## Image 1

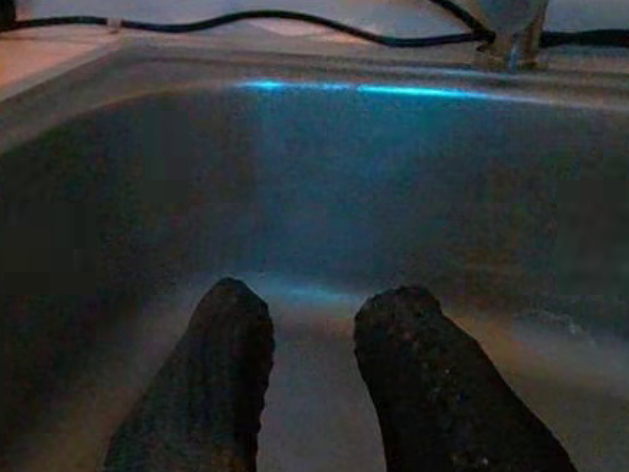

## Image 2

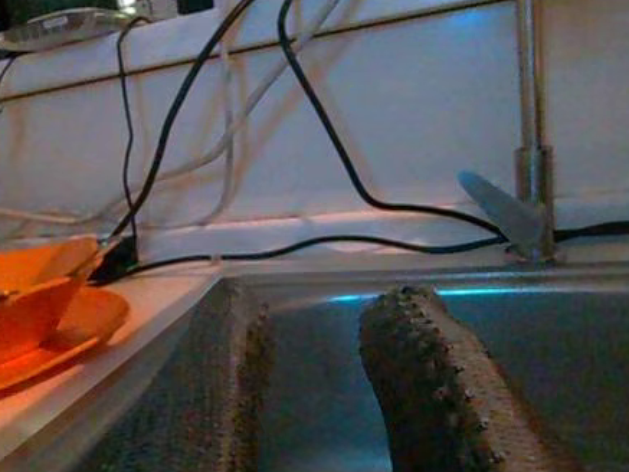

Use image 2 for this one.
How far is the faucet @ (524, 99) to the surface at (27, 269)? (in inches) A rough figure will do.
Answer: 17 in.
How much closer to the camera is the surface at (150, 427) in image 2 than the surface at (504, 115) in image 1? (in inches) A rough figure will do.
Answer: 10 in.
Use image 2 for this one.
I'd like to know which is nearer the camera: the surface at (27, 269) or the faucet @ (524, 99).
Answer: The faucet @ (524, 99).
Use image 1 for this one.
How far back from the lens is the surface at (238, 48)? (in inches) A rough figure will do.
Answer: 15 in.
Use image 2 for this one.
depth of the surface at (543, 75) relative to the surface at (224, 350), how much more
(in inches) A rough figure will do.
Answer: 13 in.
